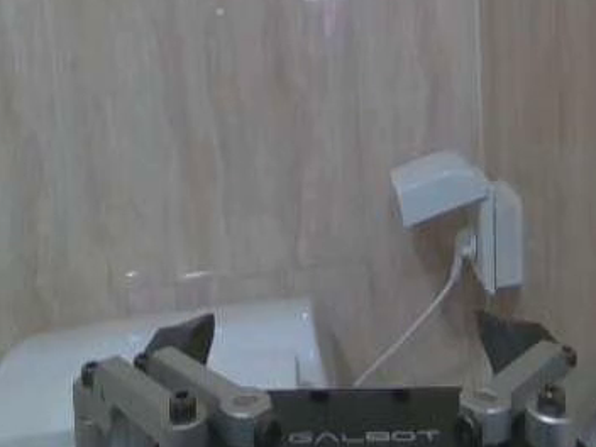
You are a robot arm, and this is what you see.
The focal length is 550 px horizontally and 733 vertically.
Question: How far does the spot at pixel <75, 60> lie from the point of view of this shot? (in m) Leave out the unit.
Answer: 0.808

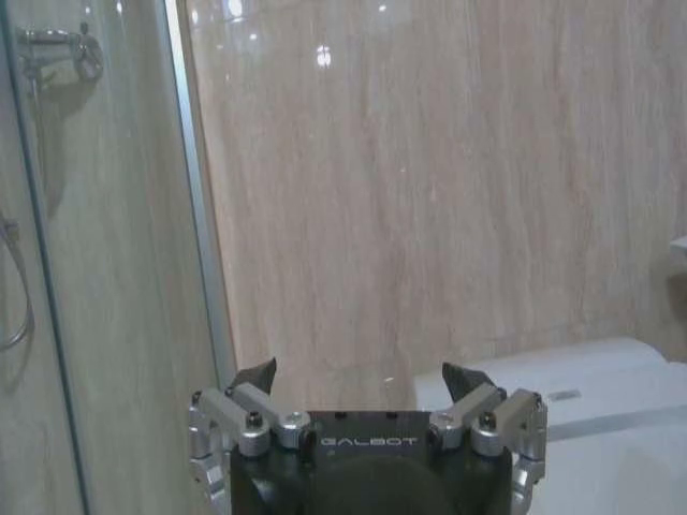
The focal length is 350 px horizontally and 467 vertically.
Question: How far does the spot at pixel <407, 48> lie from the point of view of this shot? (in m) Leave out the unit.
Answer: 0.730

